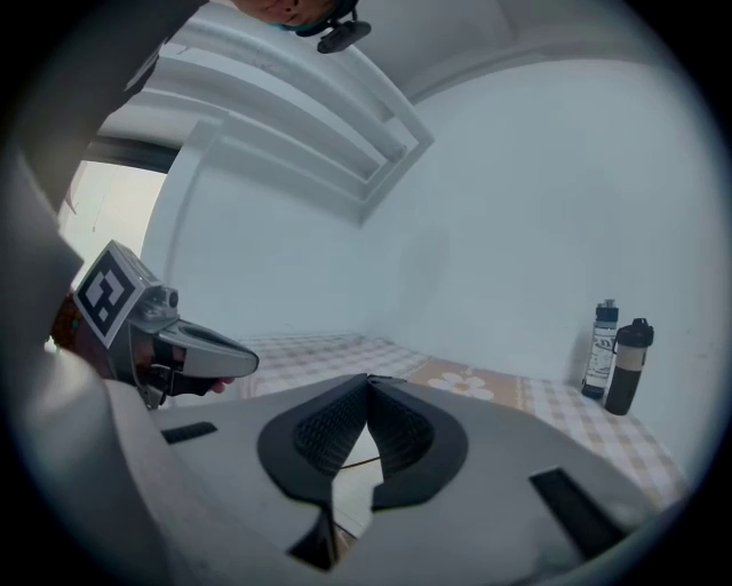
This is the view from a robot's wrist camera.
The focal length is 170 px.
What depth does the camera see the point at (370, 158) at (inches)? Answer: 39.1
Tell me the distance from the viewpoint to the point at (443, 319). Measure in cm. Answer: 66.0
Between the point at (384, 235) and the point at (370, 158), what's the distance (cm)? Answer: 58.3
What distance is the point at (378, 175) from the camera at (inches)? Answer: 41.1
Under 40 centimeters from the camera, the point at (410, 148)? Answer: Nope.
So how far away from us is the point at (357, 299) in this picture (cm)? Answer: 105.2
